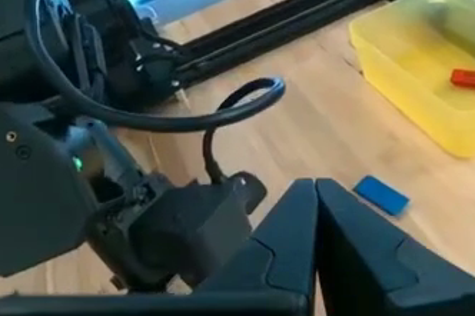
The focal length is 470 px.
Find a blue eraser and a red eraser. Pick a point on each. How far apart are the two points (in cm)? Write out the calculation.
Blue eraser: pixel (372, 189), depth ~ 41.4 cm
Red eraser: pixel (468, 79), depth ~ 48.2 cm
Difference in the image plane ~ 15.5 cm
Depth difference = 48.2 - 41.4 = 6.8 cm
Straight-line distance = sqrt(difference in the image plane**2 + depth difference**2) = sqrt(15.5**2 + 6.8**2) = 16.9 cm
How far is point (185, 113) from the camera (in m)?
0.564
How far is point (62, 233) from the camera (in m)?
0.192
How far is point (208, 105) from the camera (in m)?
0.566
